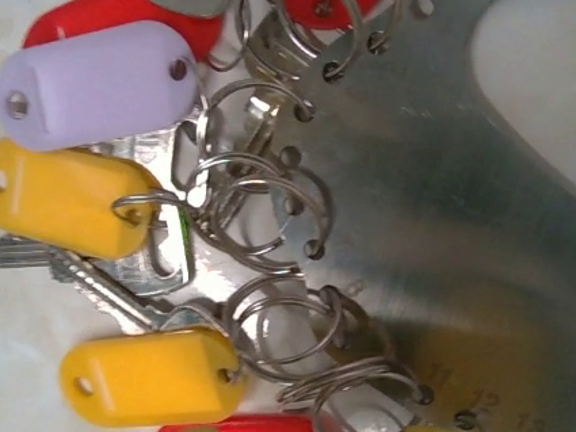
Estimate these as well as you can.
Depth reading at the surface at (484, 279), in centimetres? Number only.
10
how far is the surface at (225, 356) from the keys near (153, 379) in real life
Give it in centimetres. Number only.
2
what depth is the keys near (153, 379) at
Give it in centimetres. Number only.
12
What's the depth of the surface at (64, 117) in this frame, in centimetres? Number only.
12
